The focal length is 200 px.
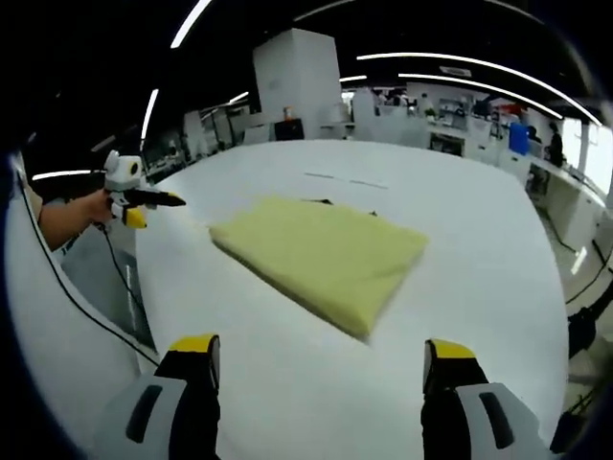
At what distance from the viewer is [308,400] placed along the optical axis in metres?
0.14

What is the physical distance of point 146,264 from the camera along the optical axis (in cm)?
35.0

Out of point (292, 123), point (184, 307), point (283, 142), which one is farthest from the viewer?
point (292, 123)

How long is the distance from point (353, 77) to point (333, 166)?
5931mm

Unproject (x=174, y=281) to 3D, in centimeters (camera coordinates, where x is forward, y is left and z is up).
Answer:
(29.1, 24.9, -6.4)

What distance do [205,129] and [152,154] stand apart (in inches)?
64.58

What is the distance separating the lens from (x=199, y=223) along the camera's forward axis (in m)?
0.46

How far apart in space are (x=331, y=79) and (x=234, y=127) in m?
3.19

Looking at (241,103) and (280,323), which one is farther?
(241,103)

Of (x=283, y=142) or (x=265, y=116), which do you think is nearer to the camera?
(x=283, y=142)

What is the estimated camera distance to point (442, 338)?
0.17m

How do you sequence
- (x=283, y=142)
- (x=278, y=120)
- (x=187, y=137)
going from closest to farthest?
(x=283, y=142) → (x=278, y=120) → (x=187, y=137)

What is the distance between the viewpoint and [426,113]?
3.96 m

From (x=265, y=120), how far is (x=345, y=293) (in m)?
3.63

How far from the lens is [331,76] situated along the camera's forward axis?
8.188ft

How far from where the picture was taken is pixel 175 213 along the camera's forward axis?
1.859 feet

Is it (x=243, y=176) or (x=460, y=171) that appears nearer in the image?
(x=460, y=171)

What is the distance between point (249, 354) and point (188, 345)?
0.407 ft

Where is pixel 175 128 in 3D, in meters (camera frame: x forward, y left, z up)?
(3.806, 3.769, 3.125)

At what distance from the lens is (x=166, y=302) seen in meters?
0.25

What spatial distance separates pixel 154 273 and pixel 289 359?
1.111 feet

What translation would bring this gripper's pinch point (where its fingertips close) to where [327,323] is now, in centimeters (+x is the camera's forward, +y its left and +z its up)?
(8.1, -0.1, -2.9)

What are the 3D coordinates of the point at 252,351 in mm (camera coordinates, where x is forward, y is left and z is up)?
(188, 68, -113)

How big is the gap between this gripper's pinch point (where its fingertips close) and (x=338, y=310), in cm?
8.0

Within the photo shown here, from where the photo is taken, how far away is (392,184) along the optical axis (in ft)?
1.60

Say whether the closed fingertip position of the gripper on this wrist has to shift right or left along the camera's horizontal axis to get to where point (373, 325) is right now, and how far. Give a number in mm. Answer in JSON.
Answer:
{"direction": "right", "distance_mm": 49}

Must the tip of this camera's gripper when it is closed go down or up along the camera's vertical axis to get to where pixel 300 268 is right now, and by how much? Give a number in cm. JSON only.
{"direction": "up", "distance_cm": 2.4}
